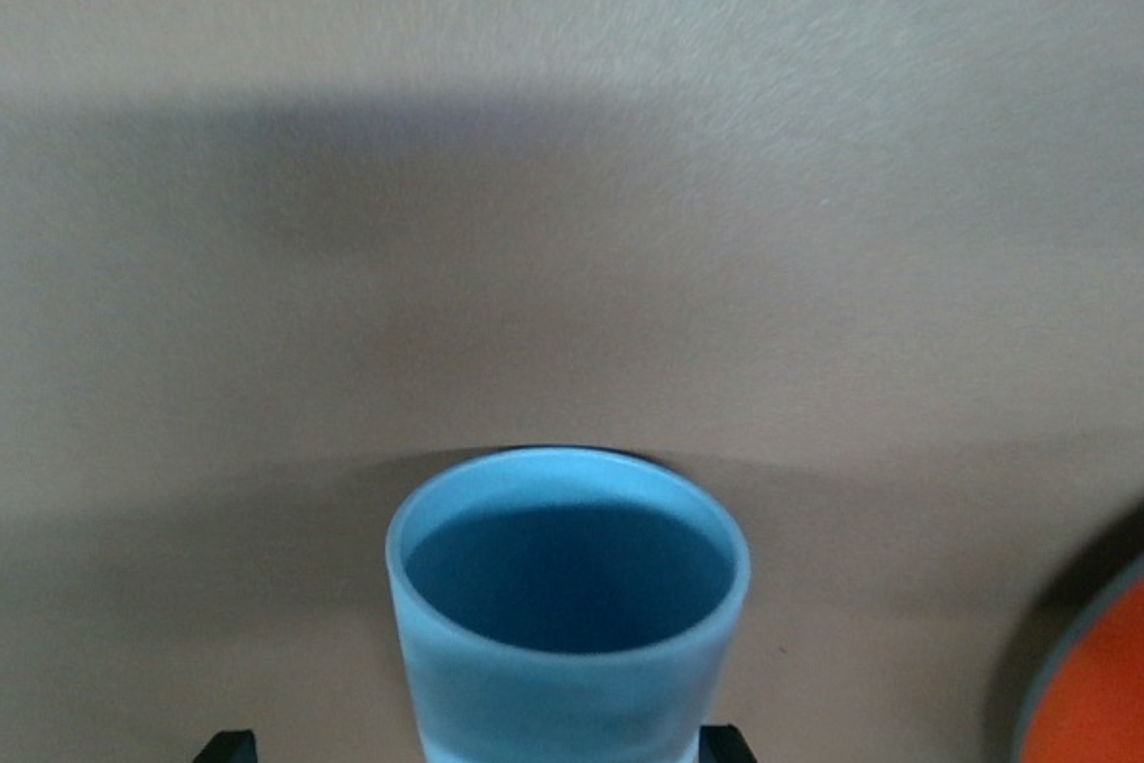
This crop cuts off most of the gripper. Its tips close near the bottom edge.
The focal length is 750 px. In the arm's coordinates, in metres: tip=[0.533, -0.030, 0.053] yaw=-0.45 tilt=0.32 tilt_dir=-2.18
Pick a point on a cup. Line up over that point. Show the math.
Cup: at (570, 581)
Where the gripper would land: (480, 740)
Offset right in the picture ≈ 0.019 m
Offset up in the picture ≈ 0.013 m
Picture right, in the arm's axes = (cos(yaw), sin(yaw)) = (cos(-0.45), sin(-0.45)) = (0.900, -0.435)
Picture up, in the arm's axes = (-sin(yaw), cos(yaw)) = (0.435, 0.900)
Move = offset right · picture right + offset up · picture up = 0.019 · (0.900, -0.435) + 0.013 · (0.435, 0.900) = (0.023, 0.003) m
Target = tip + move = (0.533, -0.030) + (0.023, 0.003) = (0.556, -0.027) m
Distance to move = √(0.023² + 0.003²) = 0.023 m
Already lined up (within 0.02 m)? 0.023 ≥ 0.02, so no
